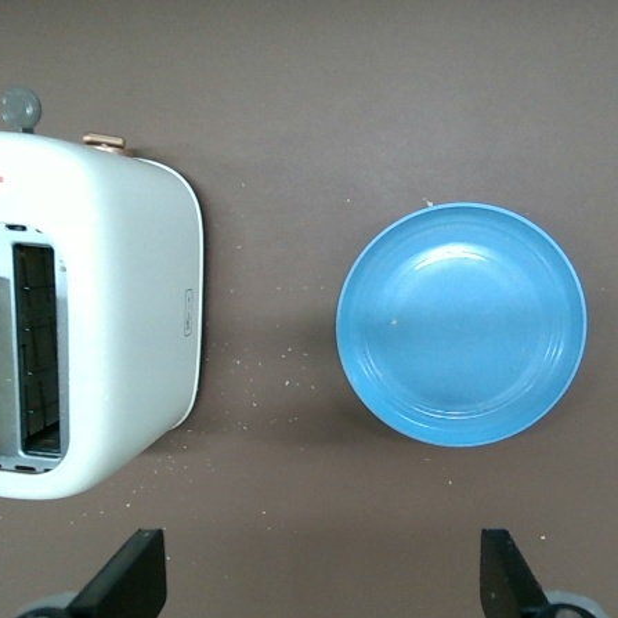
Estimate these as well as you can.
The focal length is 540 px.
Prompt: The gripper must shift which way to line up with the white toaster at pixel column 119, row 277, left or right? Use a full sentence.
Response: To center on the white toaster at pixel column 119, row 277, the arm must translate left.

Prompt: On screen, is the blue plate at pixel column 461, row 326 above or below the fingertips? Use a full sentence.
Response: The blue plate at pixel column 461, row 326 appears above the fingertips in the picture.

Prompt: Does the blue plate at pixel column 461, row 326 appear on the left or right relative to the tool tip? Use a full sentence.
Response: The side of the gripper that the blue plate at pixel column 461, row 326 is on is the right.

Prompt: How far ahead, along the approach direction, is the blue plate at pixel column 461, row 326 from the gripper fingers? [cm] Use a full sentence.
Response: The along-axis distance from the fingertips to the blue plate at pixel column 461, row 326 works out to 28.8 centimeters.

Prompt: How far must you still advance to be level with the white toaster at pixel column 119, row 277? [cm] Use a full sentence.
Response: The white toaster at pixel column 119, row 277 lies ahead of the gripper tips, along the gripper axis, by 15.9 centimeters.

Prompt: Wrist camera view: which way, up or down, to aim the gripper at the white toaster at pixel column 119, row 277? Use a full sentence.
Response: To point right at the white toaster at pixel column 119, row 277, the image-frame shift for the gripper is up.

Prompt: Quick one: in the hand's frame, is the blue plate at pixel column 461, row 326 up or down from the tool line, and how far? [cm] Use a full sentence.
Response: The up/down offset of the blue plate at pixel column 461, row 326 from the tool axis, in the tool frame, is 4.6 centimeters up.

